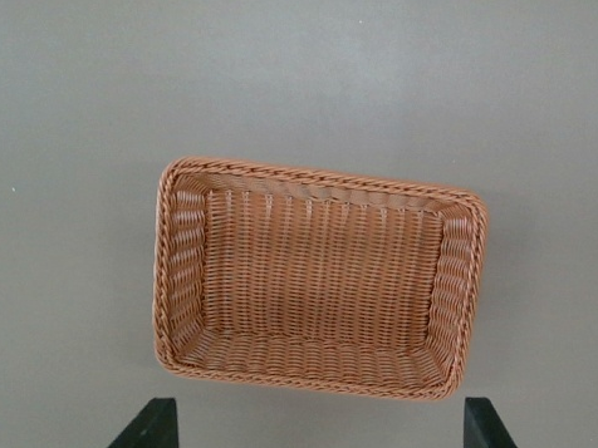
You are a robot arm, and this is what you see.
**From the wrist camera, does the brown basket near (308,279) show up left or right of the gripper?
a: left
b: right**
a

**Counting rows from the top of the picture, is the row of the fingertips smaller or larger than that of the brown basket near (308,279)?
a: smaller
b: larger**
b

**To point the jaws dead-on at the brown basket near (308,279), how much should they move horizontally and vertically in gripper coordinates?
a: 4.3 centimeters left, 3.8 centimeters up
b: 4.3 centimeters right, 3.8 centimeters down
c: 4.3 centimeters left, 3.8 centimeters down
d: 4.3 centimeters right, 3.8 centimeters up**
c

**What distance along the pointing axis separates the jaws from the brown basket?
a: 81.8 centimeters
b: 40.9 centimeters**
b

